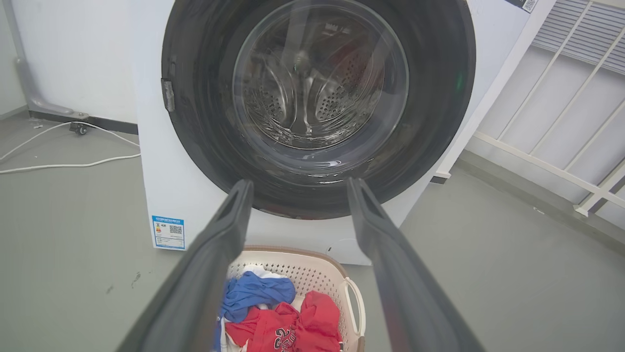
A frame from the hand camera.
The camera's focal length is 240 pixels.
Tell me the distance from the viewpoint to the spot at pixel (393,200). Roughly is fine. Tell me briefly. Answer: 567 millimetres.
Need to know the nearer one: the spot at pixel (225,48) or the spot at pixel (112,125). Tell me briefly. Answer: The spot at pixel (225,48), I think.
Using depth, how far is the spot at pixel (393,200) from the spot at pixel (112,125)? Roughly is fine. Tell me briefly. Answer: approx 1151 millimetres
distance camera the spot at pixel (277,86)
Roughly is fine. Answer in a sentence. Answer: It's roughly 440 millimetres from the lens.
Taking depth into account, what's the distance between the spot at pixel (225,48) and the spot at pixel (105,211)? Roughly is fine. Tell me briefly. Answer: Roughly 644 millimetres.
